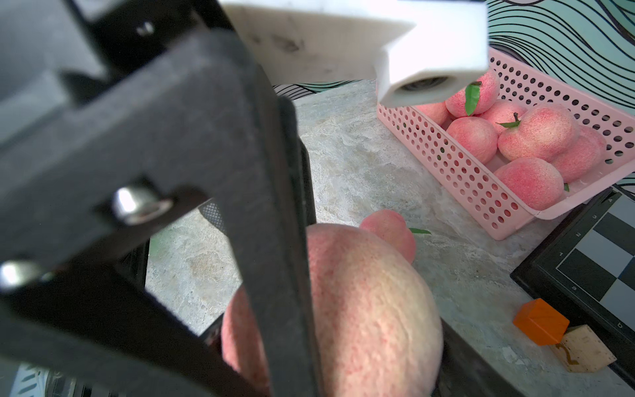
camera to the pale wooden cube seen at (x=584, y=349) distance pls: About 21.5 centimeters
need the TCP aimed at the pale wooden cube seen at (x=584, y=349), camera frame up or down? Down
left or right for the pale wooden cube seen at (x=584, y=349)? Right
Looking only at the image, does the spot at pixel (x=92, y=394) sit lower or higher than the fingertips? Lower
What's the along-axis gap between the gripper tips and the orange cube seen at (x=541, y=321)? About 9.2 centimeters
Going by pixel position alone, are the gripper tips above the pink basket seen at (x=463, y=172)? No
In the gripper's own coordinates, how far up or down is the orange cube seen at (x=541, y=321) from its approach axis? Down 12.4 centimeters
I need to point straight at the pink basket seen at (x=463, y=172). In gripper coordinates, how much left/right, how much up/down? Right 19.7 centimeters and down 2.6 centimeters
